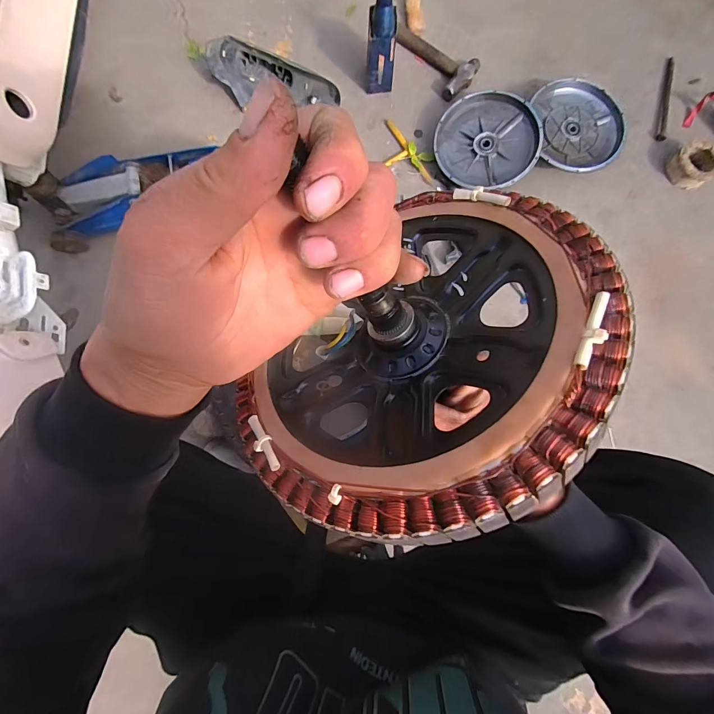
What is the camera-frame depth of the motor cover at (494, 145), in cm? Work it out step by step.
Edges: (433, 139), (542, 139)
Real size parallel to the image plane ≈ 23.9 cm
Size in the image = 542 - 433 = 109 px
Focal length ≈ 360 px
Depth = focal length * real size / size in the image = 360 * 23.9 / 109 = 78.9 cm
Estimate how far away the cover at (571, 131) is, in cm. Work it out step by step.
Edges: (537, 116), (623, 116)
Real size parallel to the image plane ≈ 19.0 cm
Size in the image = 623 - 537 = 86 px
Depth = focal length * real size / size in the image = 360 * 19.0 / 86 = 79.5 cm
